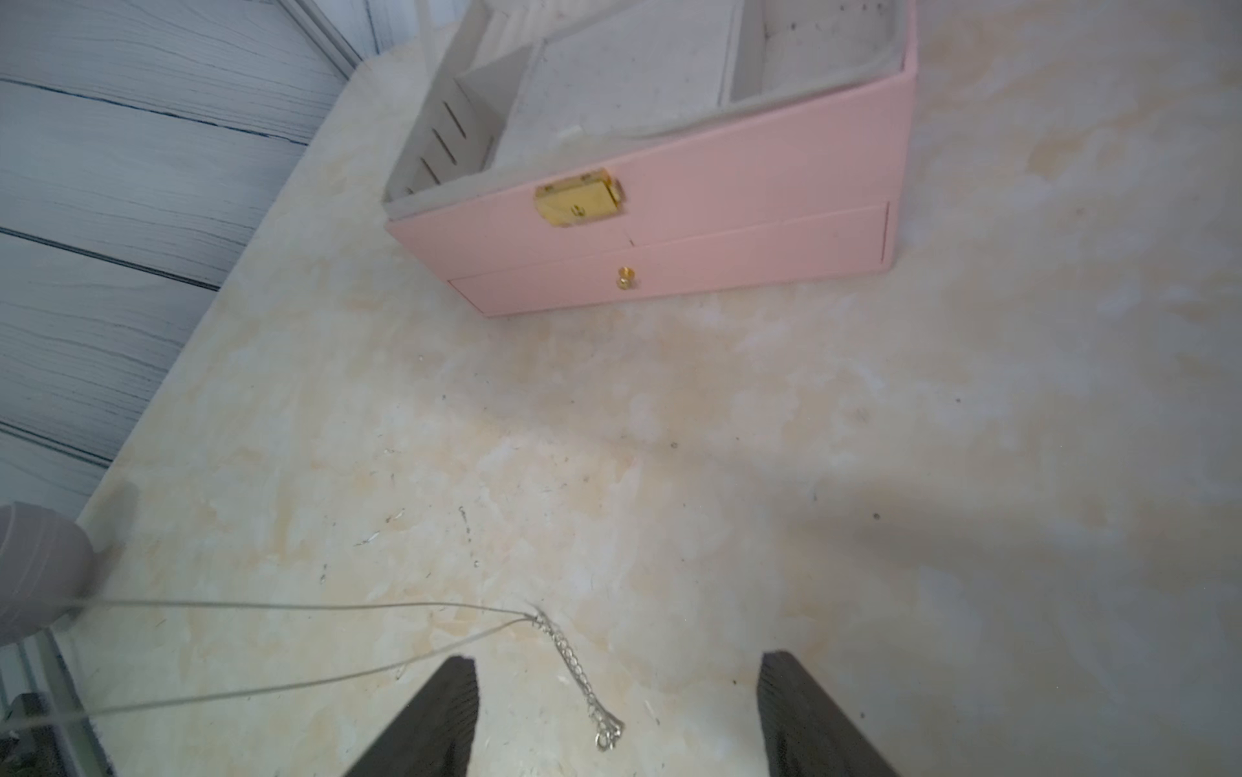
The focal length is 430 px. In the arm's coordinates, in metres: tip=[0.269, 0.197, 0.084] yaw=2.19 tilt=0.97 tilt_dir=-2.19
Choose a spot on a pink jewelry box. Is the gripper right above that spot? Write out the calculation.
Pink jewelry box: at (673, 221)
Going straight down, the gripper lands at: (706, 647)
Error right in the picture ≈ 0.011 m (measured parallel to the ground, though from here the point appears left of the landing spot)
Error up in the picture ≈ 0.142 m
Picture right, in the arm's axes = (cos(yaw), sin(yaw)) = (cos(2.19), sin(2.19)) = (-0.580, 0.814)
Picture up, in the arm's axes = (-sin(yaw), cos(yaw)) = (-0.814, -0.580)
Move = error right × picture right + error up × picture up = 0.011 × (-0.580, 0.814) + 0.142 × (-0.814, -0.580) = (-0.122, -0.073) m
Goal = tip + move = (0.269, 0.197) + (-0.122, -0.073) = (0.147, 0.124) m
Length of the move = √((-0.122)² + (-0.073)²) = 0.142 m
Lined up (within 0.02 m)? 0.142 ≥ 0.02, so no
